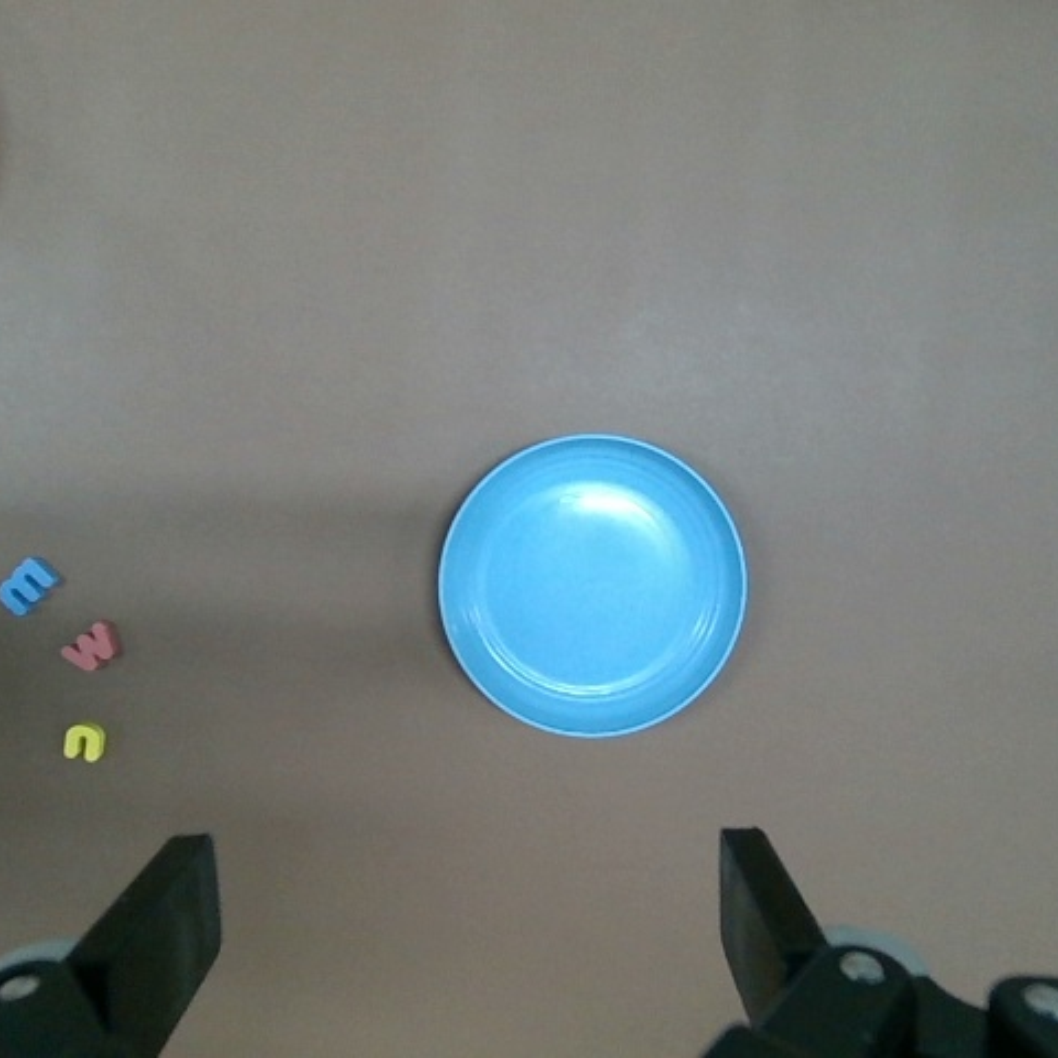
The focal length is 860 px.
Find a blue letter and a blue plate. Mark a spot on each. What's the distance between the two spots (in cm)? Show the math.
Blue letter: pixel (29, 583), depth ≈ 56.9 cm
Blue plate: pixel (594, 574), depth ≈ 56.8 cm
Difference in the image plane ≈ 37.8 cm
Depth difference = 56.9 - 56.8 = 0.1 cm
Distance = √(difference in the image plane² + depth difference²) = √(37.8² + 0.1²) = 37.8 cm
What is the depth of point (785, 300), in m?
0.553
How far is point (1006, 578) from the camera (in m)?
0.571
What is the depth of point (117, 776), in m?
0.591
